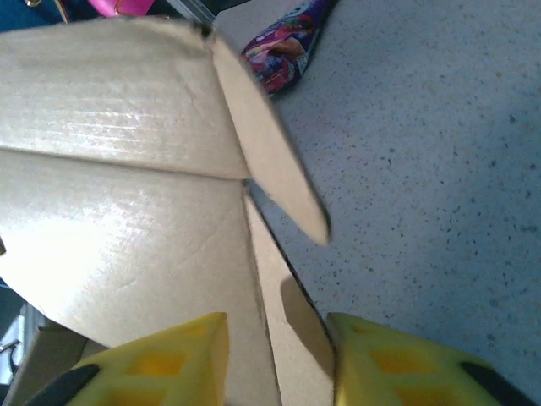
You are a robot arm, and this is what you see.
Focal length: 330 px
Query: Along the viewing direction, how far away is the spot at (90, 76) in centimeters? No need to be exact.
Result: 11
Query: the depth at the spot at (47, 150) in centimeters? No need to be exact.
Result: 14
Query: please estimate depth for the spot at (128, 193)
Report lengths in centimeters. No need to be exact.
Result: 13
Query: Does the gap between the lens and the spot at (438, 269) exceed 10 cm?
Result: Yep
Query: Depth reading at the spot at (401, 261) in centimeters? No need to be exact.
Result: 21
